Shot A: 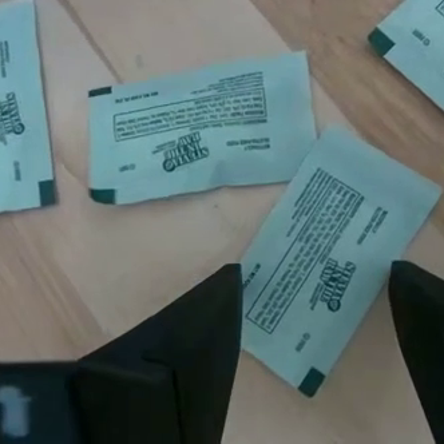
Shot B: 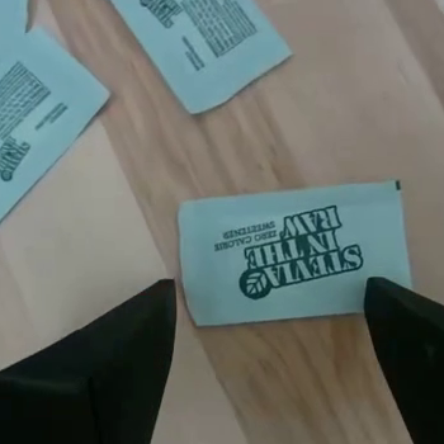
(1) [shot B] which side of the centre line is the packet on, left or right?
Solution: Left.
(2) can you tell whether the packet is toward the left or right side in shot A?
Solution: Right.
